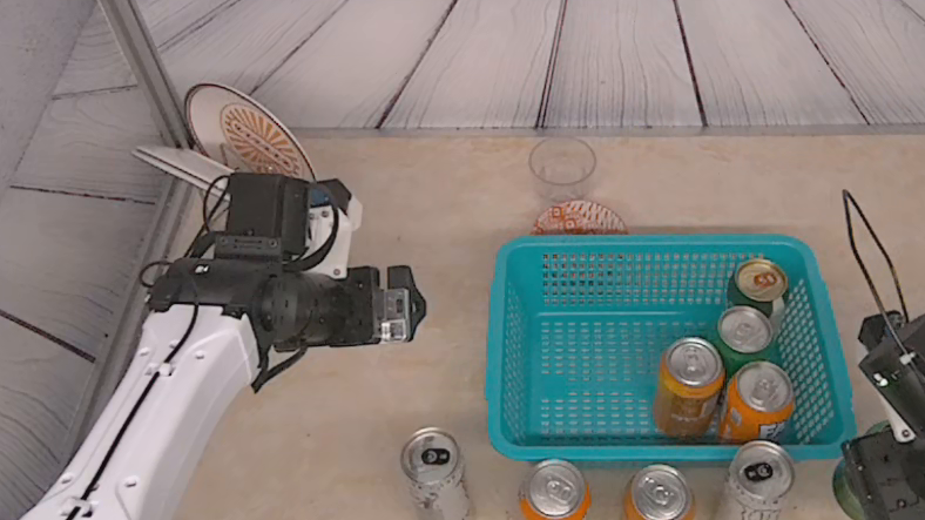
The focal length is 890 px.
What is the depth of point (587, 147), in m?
1.105
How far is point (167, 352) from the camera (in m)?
0.532
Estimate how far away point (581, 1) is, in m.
1.107
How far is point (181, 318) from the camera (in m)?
0.563
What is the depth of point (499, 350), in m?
0.898
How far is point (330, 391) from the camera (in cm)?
98.7
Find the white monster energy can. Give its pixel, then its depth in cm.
(755, 495), 75.7 cm
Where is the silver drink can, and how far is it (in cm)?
(432, 458), 77.9 cm
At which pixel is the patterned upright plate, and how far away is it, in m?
(225, 126), 1.059 m
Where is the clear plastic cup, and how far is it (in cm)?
(561, 167), 115.3 cm
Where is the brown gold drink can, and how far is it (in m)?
(760, 282), 0.934 m
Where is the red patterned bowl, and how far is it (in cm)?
(568, 217), 109.1 cm
